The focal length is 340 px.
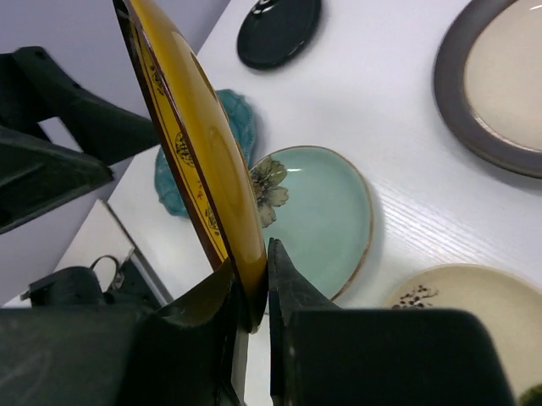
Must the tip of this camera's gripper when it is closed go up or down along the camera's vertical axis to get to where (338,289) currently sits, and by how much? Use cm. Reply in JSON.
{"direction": "down", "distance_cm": 6.3}

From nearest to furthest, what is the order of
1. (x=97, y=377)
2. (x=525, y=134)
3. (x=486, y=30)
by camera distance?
(x=97, y=377), (x=525, y=134), (x=486, y=30)

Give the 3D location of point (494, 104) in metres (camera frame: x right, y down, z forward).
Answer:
(0.203, -0.093, 0.303)

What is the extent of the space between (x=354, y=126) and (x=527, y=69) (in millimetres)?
165

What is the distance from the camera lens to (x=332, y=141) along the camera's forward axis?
400 mm

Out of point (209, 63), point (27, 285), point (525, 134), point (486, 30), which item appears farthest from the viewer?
point (27, 285)

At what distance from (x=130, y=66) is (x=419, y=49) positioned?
47.0 centimetres

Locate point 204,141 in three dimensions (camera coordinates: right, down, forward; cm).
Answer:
(-2.0, -1.9, 9.7)

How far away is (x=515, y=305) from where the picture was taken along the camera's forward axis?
0.849ft

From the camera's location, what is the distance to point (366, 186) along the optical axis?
0.34 metres

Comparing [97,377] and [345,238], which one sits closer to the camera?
[97,377]

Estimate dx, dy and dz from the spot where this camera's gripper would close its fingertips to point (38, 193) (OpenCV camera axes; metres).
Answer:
(-0.130, -0.026, 0.042)

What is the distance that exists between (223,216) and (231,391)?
0.05 m

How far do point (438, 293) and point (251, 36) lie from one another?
45.4 cm

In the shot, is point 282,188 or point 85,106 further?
point 282,188

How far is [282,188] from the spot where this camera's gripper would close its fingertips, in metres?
0.27

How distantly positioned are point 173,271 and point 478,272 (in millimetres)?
386

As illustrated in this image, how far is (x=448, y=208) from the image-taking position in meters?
0.31

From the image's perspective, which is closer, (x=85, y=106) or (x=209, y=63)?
(x=85, y=106)

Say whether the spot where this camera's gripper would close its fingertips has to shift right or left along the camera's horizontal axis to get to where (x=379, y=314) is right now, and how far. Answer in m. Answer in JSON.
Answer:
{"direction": "right", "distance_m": 0.016}

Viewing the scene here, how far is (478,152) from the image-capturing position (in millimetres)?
283

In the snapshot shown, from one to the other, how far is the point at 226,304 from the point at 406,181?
299mm

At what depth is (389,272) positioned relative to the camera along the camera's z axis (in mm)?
322

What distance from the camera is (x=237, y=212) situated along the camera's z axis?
107 millimetres

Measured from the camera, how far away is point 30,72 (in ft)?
0.79

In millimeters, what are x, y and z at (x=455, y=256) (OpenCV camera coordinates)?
(162, 45, 294)

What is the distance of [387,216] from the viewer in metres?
0.34
